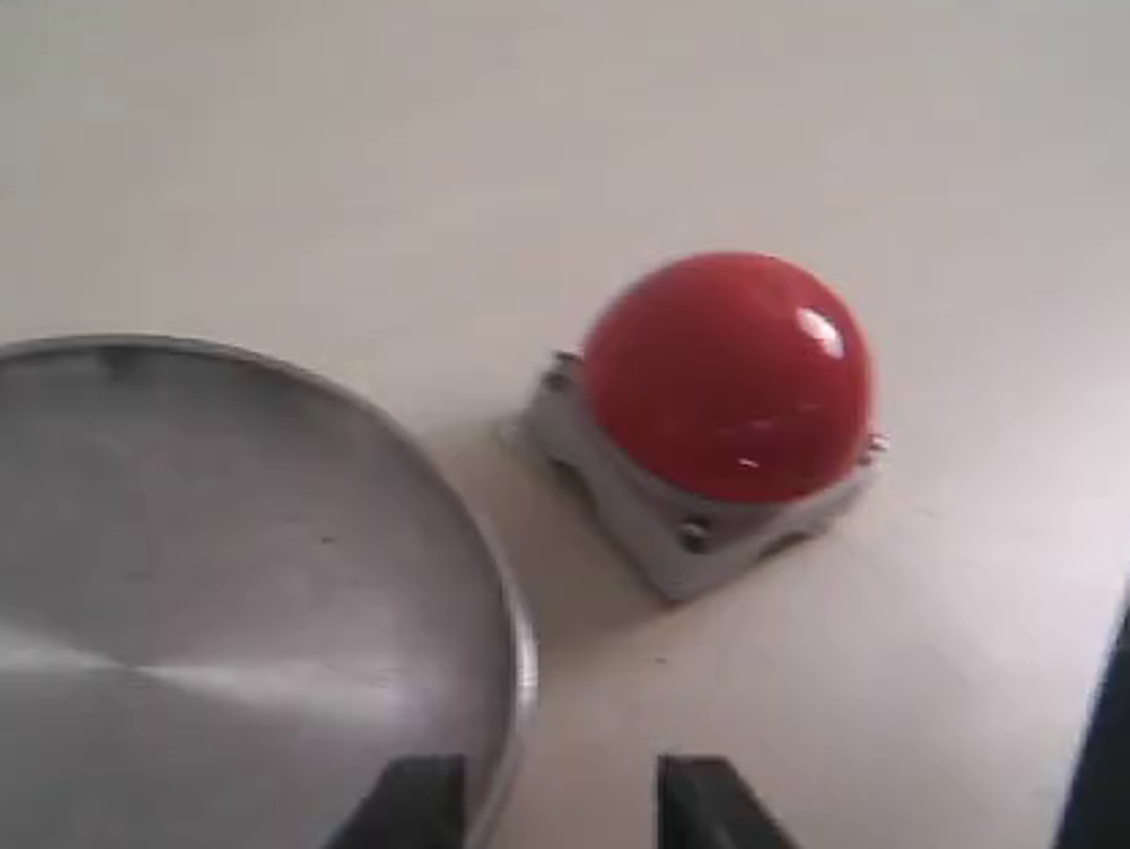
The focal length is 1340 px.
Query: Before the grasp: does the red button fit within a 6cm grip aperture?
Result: No
